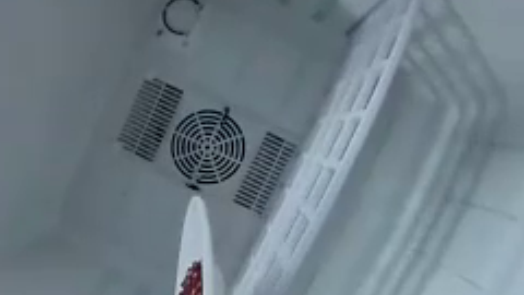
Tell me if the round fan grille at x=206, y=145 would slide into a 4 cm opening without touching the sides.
No
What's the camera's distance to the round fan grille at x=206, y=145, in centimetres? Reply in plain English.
The round fan grille at x=206, y=145 sits 36.0 cm from the camera.
